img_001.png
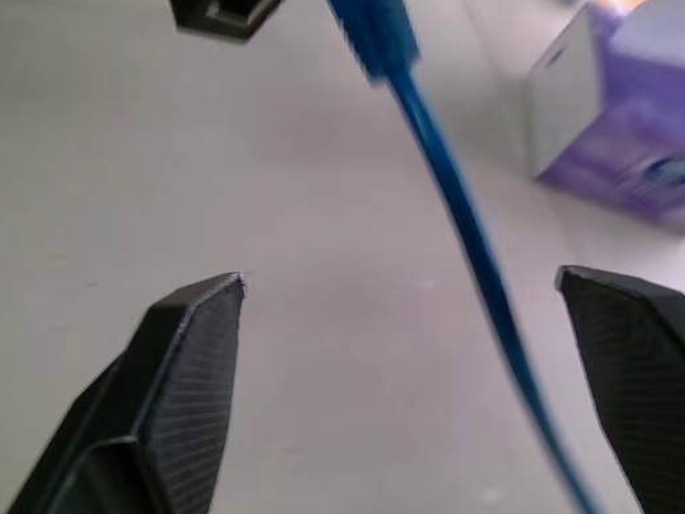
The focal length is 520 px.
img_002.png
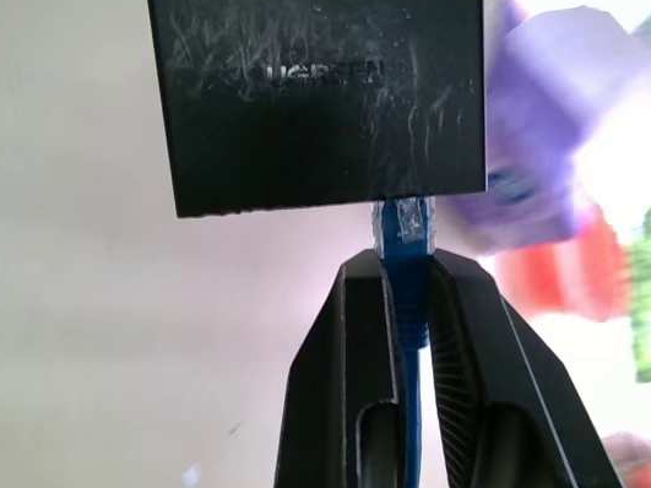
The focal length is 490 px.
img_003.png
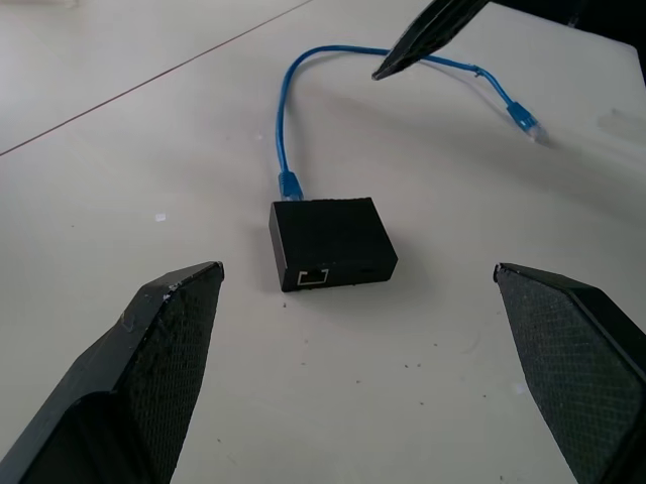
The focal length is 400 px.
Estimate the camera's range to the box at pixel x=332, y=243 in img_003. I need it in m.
0.189 meters
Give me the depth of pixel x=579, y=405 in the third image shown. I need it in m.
0.068 meters
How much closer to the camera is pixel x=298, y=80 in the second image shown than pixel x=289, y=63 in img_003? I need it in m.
0.262 meters
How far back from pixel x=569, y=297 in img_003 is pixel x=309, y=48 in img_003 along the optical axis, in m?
0.283 meters
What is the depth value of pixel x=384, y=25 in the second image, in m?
0.070 meters
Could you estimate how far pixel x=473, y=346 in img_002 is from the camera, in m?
0.064 meters
